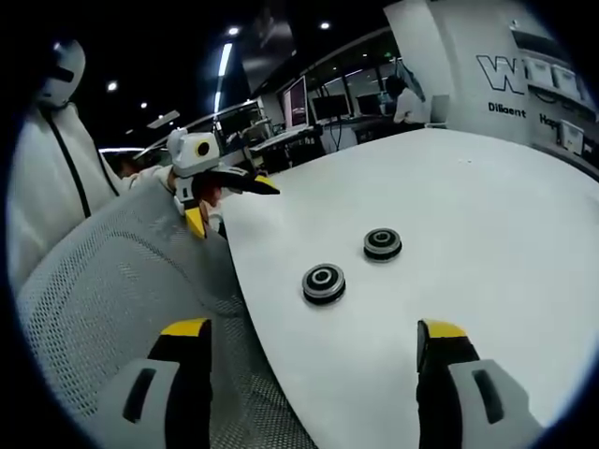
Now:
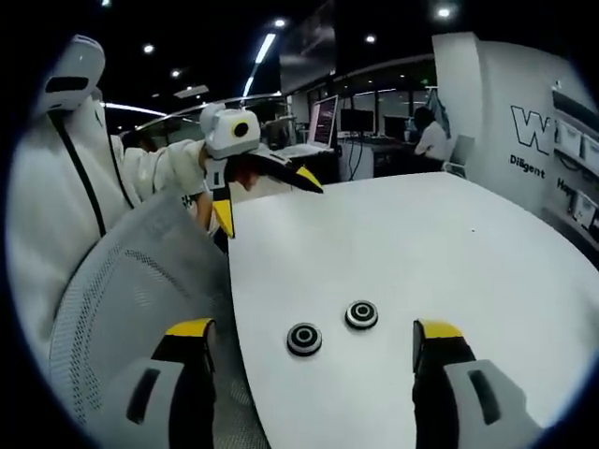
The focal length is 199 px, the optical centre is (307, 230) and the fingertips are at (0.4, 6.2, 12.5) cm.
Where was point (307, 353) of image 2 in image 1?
[329, 298]
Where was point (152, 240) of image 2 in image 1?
[142, 223]
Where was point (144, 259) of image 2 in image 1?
[136, 240]
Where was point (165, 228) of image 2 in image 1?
[155, 213]
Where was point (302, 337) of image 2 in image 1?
[320, 279]
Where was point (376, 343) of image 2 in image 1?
[402, 273]
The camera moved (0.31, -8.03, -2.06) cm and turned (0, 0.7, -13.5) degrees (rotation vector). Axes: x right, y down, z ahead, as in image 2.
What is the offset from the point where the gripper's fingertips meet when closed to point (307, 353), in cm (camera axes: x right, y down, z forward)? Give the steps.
Match in image 1: (329, 298)
Lens distortion: too large to triangulate
Estimated depth ≈ 20.3 cm
Right of the camera ≈ 0.1 cm
Down from the camera ≈ 14.6 cm
Offset = (right, down, depth) − fingertips = (0.1, 14.6, 20.3) − (0.4, 6.2, 12.5) = (-0.3, 8.4, 7.8) cm
Is that point where the fingertips would close? no
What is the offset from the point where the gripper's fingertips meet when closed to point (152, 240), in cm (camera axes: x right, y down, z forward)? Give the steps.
Match in image 1: (142, 223)
Lens distortion: too large to triangulate
Estimated depth ≈ 21.7 cm
Right of the camera ≈ -21.8 cm
Down from the camera ≈ 1.5 cm
Offset = (right, down, depth) − fingertips = (-21.8, 1.5, 21.7) − (0.4, 6.2, 12.5) = (-22.2, -4.7, 9.2) cm
Is that point where the fingertips would close? no
